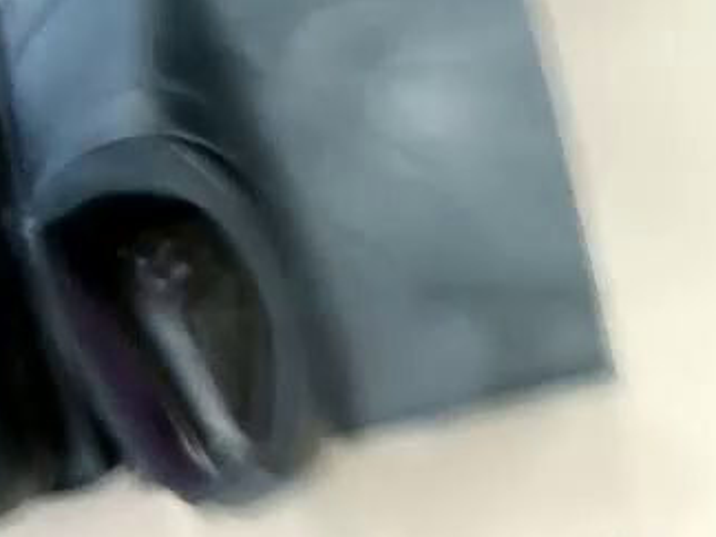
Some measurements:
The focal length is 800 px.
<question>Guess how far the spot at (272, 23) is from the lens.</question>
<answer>roughly 31.8 centimeters</answer>
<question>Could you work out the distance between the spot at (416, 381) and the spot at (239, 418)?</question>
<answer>roughly 8.8 centimeters</answer>
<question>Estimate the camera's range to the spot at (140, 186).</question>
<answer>roughly 23.5 centimeters</answer>
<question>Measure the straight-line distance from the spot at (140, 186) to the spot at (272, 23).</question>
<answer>roughly 11.6 centimeters</answer>
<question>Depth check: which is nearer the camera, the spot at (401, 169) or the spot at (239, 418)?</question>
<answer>the spot at (239, 418)</answer>
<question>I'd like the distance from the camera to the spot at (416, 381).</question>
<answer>roughly 32.1 centimeters</answer>
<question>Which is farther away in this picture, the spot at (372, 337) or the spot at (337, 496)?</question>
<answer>the spot at (337, 496)</answer>
